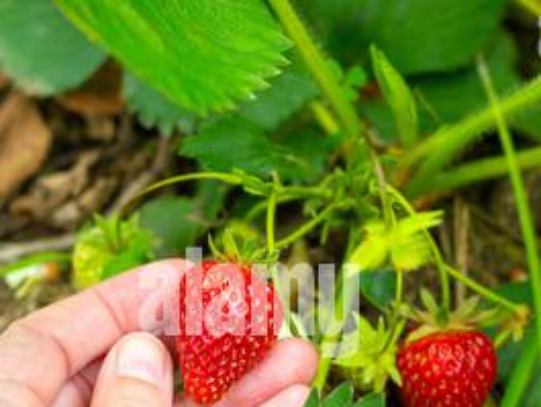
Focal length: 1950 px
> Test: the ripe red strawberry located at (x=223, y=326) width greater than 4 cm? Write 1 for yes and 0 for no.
0
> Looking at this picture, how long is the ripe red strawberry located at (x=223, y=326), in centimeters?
About 3.3 cm.
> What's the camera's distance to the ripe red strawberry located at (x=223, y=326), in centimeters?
The depth is 44.9 cm.
